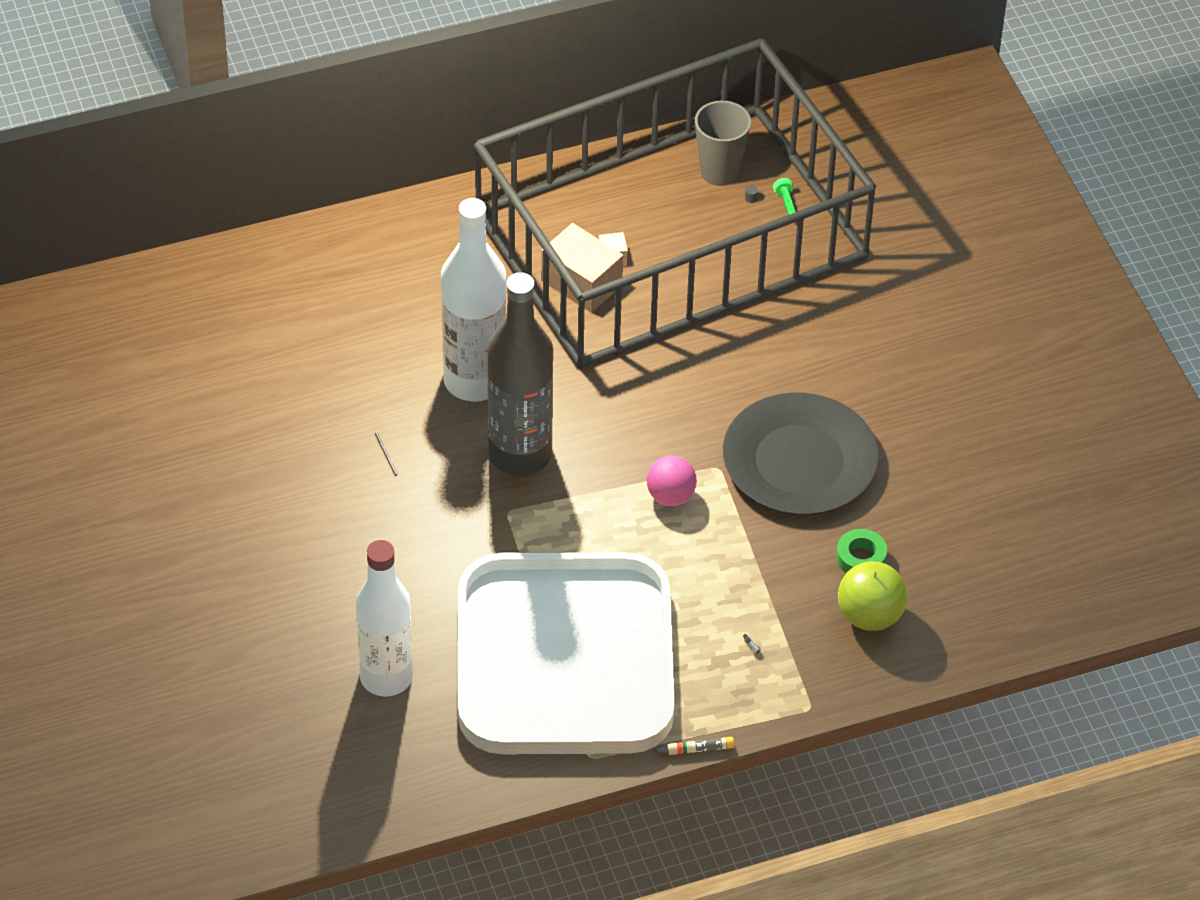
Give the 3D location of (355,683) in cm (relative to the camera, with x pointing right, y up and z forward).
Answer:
(-27.7, -26.4, 426.8)

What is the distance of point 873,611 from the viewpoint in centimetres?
427.6

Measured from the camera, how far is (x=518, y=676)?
427.3cm

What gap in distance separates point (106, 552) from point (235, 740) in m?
0.31

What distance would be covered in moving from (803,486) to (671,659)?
31.3 cm

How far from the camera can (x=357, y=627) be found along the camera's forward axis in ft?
13.76

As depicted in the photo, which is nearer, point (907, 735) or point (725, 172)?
point (725, 172)

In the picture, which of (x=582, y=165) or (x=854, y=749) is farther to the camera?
(x=854, y=749)

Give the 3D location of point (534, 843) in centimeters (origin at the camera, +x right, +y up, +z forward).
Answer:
(-8.6, -52.0, 497.8)

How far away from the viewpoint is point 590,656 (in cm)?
429.3

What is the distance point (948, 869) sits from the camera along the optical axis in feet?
13.35

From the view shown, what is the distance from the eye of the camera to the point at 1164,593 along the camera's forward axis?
171.92 inches

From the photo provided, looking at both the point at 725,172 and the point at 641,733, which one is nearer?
the point at 641,733

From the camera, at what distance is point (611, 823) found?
5.00 meters

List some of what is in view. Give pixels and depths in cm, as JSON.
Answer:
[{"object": "plate", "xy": [800, 452], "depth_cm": 448.5}, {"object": "bottle", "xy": [470, 305], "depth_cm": 439.6}]

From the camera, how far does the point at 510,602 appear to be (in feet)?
14.23

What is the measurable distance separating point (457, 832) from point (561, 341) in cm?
71.4

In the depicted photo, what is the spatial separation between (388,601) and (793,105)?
95.5cm
